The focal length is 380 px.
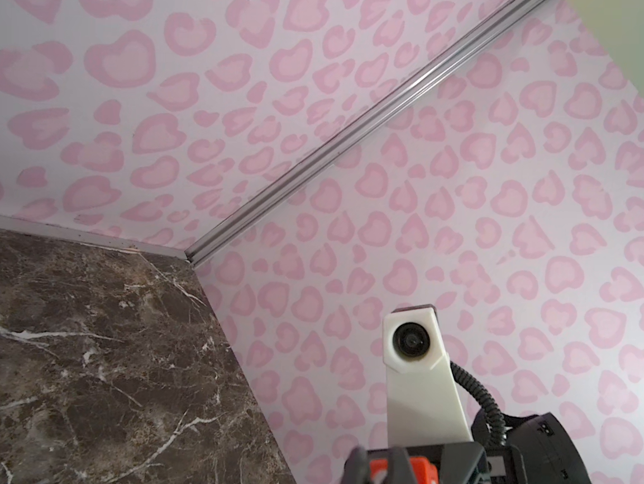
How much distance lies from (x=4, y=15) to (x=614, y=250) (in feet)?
2.927

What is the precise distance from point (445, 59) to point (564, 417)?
27.32 inches

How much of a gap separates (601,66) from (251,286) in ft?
2.753

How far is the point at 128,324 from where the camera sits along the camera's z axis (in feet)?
1.925

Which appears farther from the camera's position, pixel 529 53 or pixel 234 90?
pixel 529 53

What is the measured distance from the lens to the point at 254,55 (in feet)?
1.778

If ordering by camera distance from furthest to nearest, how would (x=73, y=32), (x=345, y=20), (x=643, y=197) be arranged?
1. (x=643, y=197)
2. (x=345, y=20)
3. (x=73, y=32)

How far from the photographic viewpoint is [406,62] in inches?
28.50

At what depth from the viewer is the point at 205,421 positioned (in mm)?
596

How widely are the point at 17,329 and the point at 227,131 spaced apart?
1.171 ft

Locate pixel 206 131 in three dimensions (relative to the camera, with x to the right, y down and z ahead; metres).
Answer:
(-0.170, -0.157, 0.612)

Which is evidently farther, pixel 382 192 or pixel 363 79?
pixel 382 192

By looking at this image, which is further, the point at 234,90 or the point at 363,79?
the point at 363,79

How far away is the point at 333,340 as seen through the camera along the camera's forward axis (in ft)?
2.586

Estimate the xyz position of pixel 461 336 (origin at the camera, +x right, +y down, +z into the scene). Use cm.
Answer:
(27.9, 17.5, 70.9)

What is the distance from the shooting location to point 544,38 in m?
0.720

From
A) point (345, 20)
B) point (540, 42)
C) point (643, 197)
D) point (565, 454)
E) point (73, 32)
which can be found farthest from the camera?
point (540, 42)

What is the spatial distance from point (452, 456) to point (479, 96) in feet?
2.415

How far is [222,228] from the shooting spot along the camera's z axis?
856 millimetres

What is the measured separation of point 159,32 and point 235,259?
0.495 meters

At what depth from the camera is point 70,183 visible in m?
0.563

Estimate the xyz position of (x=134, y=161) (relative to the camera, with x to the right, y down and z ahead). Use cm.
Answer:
(-26.3, -10.7, 59.0)

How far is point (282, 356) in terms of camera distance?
2.680 feet
